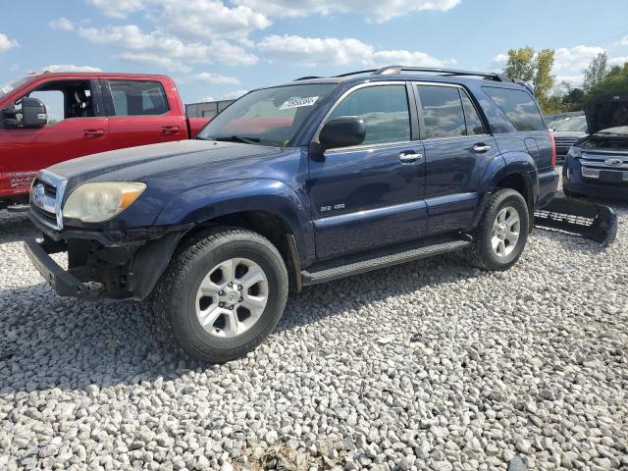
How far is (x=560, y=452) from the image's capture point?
2.28m

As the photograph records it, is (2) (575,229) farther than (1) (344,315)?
Yes

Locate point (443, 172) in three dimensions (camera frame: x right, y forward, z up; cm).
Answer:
(107, 403, 52)

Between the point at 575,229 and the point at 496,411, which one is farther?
the point at 575,229

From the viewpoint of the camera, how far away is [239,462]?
2219mm

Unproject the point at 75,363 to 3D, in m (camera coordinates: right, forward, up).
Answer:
(-1.47, 3.00, -0.79)

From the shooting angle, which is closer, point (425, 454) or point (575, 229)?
point (425, 454)

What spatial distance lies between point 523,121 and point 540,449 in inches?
142

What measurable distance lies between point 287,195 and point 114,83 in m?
4.62

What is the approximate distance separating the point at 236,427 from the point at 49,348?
154 cm

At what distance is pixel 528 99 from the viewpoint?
204 inches

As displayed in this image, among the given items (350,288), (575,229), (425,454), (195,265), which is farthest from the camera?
(575,229)

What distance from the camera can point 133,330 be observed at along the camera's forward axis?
11.2ft

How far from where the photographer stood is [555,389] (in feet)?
9.04

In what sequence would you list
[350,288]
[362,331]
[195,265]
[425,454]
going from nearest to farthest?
[425,454], [195,265], [362,331], [350,288]

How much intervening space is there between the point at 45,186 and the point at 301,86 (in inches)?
79.2

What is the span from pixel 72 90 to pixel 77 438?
5470mm

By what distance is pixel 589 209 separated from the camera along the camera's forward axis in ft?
19.8

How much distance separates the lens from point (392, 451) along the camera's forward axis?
7.46 ft

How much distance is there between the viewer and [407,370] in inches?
117

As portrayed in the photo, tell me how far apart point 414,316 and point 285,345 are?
108 cm

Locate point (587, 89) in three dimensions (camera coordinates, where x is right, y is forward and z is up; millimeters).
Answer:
(28878, 51500, 15398)

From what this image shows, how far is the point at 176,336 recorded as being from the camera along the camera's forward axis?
9.19ft
